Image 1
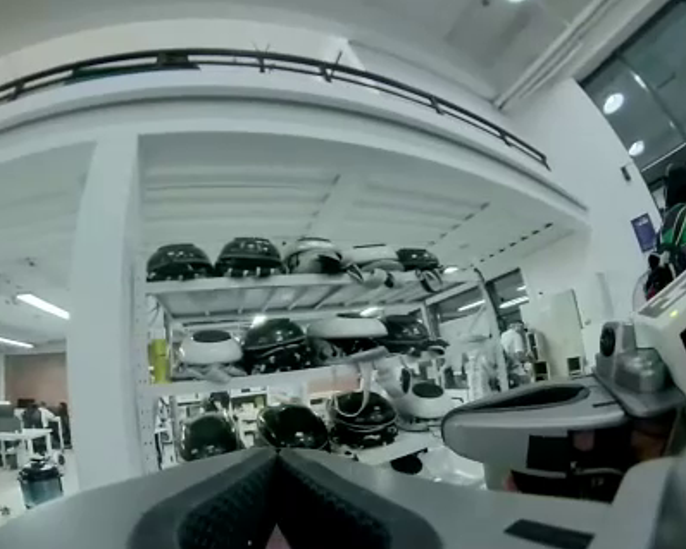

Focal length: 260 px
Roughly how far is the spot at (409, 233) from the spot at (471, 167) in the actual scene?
About 1.39 m apart.
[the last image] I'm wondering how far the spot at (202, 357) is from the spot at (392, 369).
They're about 0.83 m apart.
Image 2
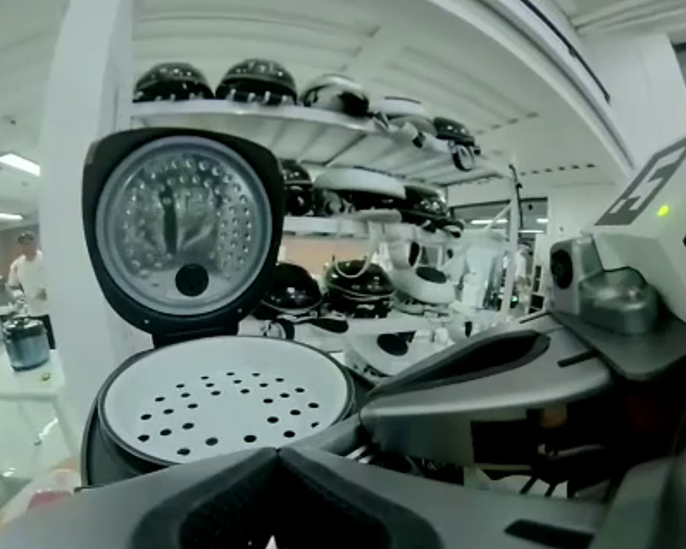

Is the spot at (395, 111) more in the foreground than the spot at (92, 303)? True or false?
False
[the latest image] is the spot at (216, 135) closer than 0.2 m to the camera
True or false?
False
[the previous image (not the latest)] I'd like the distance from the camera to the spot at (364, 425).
1.11 m or so.
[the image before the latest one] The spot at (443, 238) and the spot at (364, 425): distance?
I get 3.07 m.
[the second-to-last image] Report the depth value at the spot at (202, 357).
It's 0.86 m away.
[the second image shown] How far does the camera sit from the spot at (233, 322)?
Maybe 0.34 m.
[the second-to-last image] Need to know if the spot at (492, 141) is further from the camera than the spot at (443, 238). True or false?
False
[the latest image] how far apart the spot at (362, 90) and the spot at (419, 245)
Close to 0.70 m.
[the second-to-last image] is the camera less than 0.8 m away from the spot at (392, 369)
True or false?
False
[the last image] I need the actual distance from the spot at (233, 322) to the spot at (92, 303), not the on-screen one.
The distance is about 0.63 m.
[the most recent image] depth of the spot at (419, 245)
The camera is 1.19 m from the spot at (419, 245).
